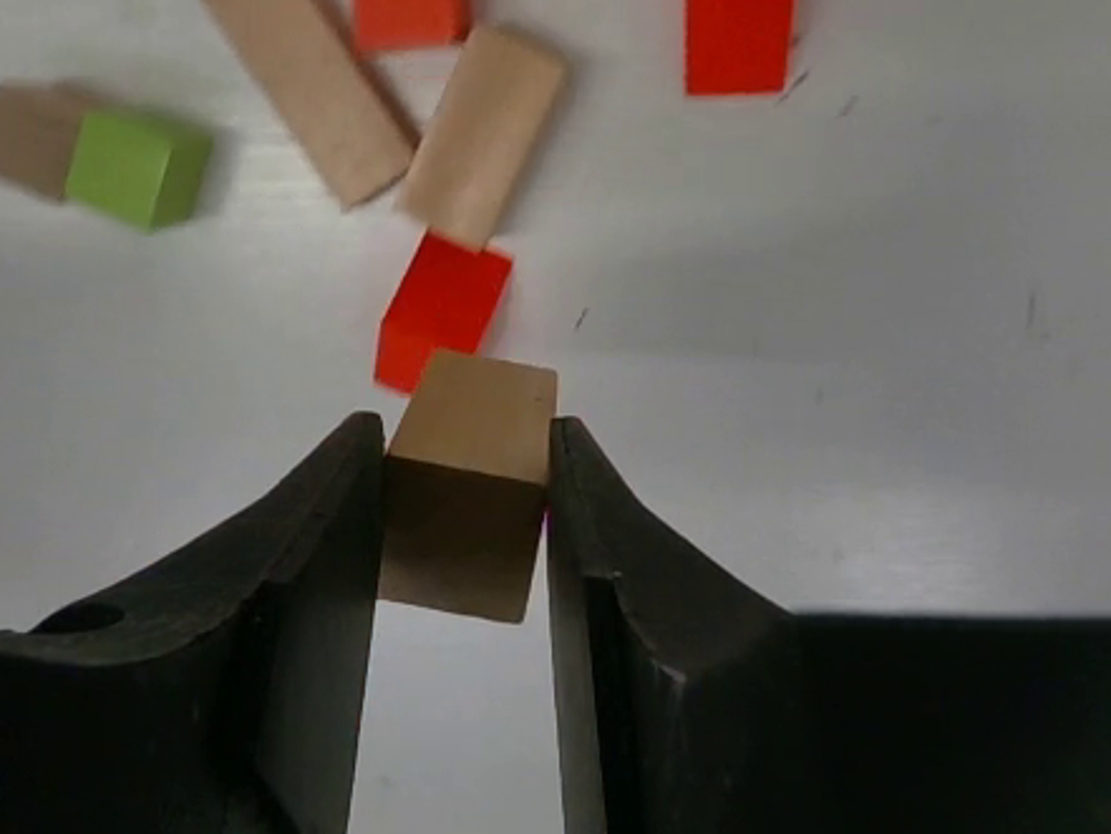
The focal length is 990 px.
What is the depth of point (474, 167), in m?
0.241
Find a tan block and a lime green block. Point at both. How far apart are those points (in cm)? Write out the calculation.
Tan block: pixel (472, 485), depth ≈ 13.4 cm
Lime green block: pixel (142, 170), depth ≈ 25.1 cm
Offset in the image plane ≈ 10.6 cm
Depth offset = 25.1 − 13.4 = 11.7 cm
Distance = √(offset in the image plane² + depth offset²) = √(10.6² + 11.7²) = 15.8 cm
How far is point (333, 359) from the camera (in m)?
0.282
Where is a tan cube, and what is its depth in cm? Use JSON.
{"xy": [36, 134], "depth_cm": 25.3}
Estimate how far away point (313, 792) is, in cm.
9.2
